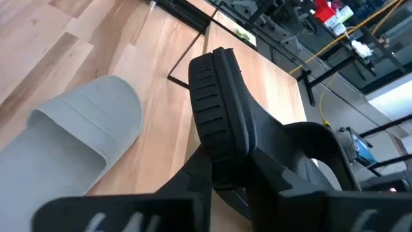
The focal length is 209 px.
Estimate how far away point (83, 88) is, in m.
0.258
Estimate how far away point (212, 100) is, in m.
0.091
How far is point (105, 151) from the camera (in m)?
0.226
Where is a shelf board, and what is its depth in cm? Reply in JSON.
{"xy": [257, 84], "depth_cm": 29.9}
